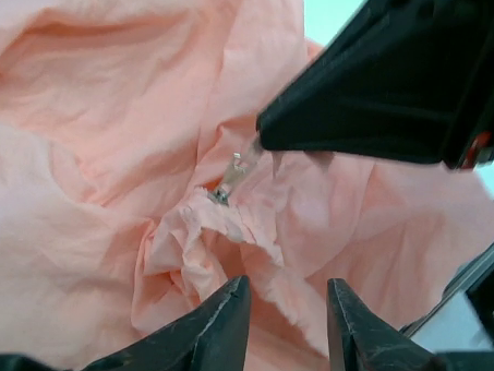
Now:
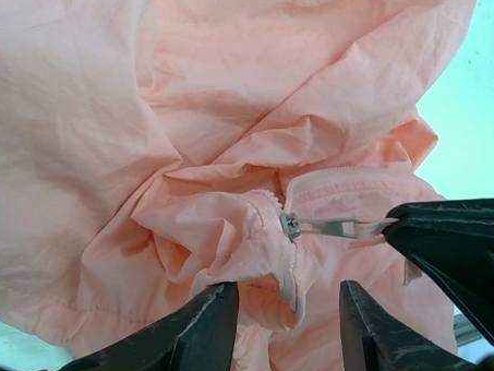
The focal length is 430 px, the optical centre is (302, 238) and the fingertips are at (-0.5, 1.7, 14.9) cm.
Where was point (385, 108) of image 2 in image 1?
[276, 72]
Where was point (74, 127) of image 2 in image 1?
[55, 248]
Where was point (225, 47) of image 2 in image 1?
[136, 128]
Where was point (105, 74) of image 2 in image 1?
[47, 205]
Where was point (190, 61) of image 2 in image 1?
[113, 156]
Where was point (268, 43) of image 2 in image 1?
[165, 100]
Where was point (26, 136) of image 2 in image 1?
[37, 273]
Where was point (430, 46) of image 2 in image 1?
[277, 3]
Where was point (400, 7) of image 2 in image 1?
out of view
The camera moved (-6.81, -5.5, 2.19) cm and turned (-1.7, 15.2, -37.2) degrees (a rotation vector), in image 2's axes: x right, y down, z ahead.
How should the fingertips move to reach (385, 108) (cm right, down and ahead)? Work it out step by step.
In image 1: (276, 72)
Lens distortion: small
Without the rotation = (276, 72) rotated by (1.7, -15.2, 37.2) degrees = (280, 37)
Parallax in x = 280 - 385 = -105 px
Pixels from centre = 280 - 302 = -22 px
Depth = (focal length * move right - pixels from centre * move ahead) / parallax = (430 * (-6.81) - (-22) * 2.19) / (-105) = (-2928.3 - (-48.18)) / (-105) = -2880.12 / (-105) = 27.4 cm
Right of the camera = (x - centre x) * depth / focal length = (385 - 302) * 27.4 / 430 = 5.3 cm
Down from the camera = (y - centre y) * depth / focal length = (108 - 238) * 27.4 / 430 = -8.3 cm
Offset = (right, down, depth) - fingertips = (5.3, -8.3, 27.4) - (-0.5, 1.7, 14.9) = (5.8, -10.0, 12.5) cm
Is that point where the fingertips would close? no
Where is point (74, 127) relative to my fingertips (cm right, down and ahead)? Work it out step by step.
In image 1: (55, 248)
Lens distortion: small
Without the rotation = (55, 248) rotated by (1.7, -15.2, 37.2) degrees = (-59, 11)
Parallax in x = -59 - 74 = -133 px
Pixels from centre = -59 - 302 = -361 px
Depth = (focal length * move right - pixels from centre * move ahead) / parallax = (430 * (-6.81) - (-361) * 2.19) / (-133) = (-2928.3 - (-790.59)) / (-133) = -2137.71 / (-133) = 16.1 cm
Right of the camera = (x - centre x) * depth / focal length = (74 - 302) * 16.1 / 430 = -8.5 cm
Down from the camera = (y - centre y) * depth / focal length = (127 - 238) * 16.1 / 430 = -4.2 cm
Offset = (right, down, depth) - fingertips = (-8.5, -4.2, 16.1) - (-0.5, 1.7, 14.9) = (-8.0, -5.9, 1.2) cm
Is that point where the fingertips would close? no
